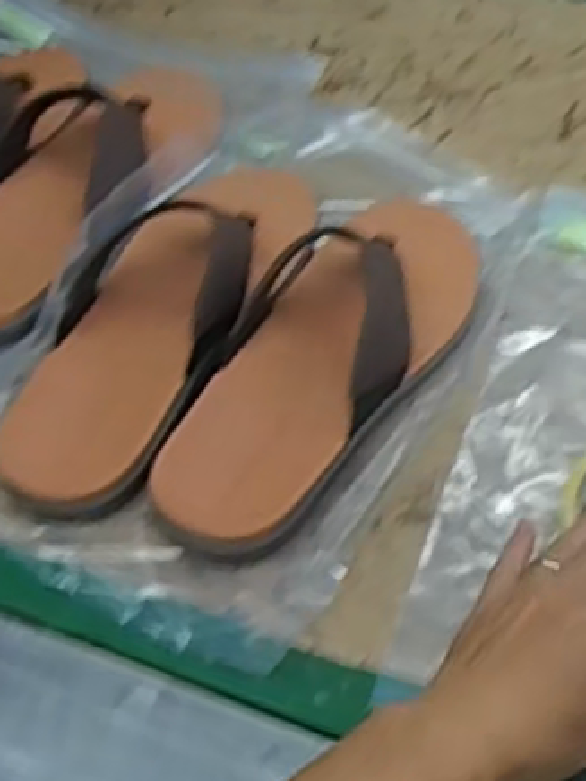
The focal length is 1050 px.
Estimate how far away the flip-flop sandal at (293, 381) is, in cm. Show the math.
Edge pixels: (447, 212), (171, 540)
Physical size ≈ 24.5 cm
Size in pixels = sqrt((447 - 171)^2 + (540 - 212)^2) = 429 px
Distance from the camera = focal length * physical size / size in pixels = 1050 * 24.5 / 429 = 60.0 cm
